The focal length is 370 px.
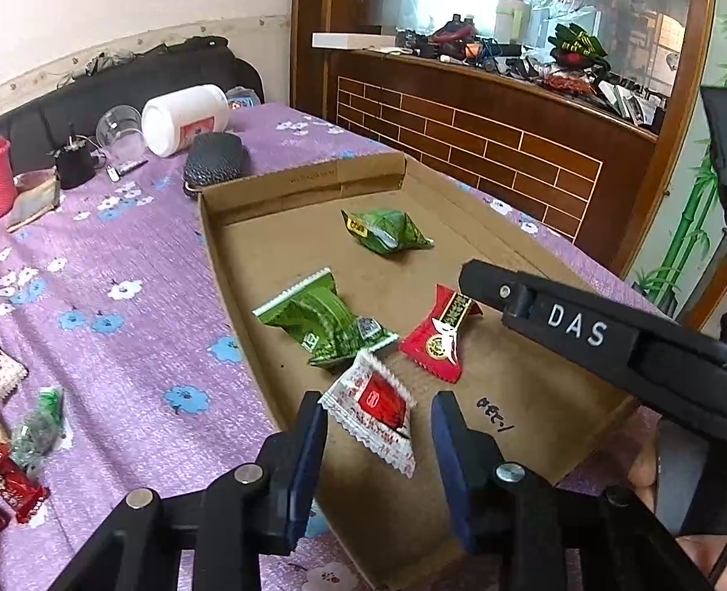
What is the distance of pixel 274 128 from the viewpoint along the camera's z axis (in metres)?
0.509

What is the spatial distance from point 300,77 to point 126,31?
0.840m

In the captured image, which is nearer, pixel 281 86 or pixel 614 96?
pixel 614 96

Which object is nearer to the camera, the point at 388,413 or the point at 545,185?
the point at 388,413

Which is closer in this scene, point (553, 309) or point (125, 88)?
point (553, 309)

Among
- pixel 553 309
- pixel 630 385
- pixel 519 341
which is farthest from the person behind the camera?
pixel 519 341

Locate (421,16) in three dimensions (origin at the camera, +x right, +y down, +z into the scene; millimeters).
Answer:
(197, -1022, 1071)

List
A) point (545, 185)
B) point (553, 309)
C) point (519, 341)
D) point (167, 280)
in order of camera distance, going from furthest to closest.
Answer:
point (545, 185) → point (167, 280) → point (519, 341) → point (553, 309)

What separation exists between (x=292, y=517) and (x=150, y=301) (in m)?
0.217

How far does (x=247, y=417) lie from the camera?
0.579ft

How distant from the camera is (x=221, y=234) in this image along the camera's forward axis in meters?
0.296

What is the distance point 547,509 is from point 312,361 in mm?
139

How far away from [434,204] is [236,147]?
0.745ft

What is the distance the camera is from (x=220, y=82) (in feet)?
4.120

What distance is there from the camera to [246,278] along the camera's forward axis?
0.256 m

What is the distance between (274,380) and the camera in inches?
7.57

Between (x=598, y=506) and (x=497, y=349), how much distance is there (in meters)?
0.159

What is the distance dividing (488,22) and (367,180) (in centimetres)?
97.2

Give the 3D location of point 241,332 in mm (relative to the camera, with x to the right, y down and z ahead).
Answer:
(-63, 19, 185)

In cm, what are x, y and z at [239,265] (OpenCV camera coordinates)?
(-9.2, -2.3, 26.7)

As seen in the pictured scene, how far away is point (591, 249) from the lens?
80.0cm

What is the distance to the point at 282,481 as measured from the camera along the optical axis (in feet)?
0.249

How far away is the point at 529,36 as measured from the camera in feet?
2.580
